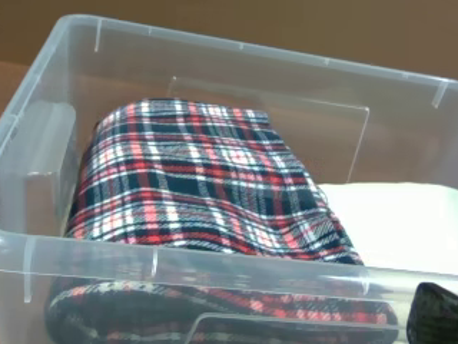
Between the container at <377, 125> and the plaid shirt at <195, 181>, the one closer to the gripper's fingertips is the plaid shirt.
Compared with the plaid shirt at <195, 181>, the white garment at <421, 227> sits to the right in the photo.
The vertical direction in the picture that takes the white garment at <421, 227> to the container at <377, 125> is up.
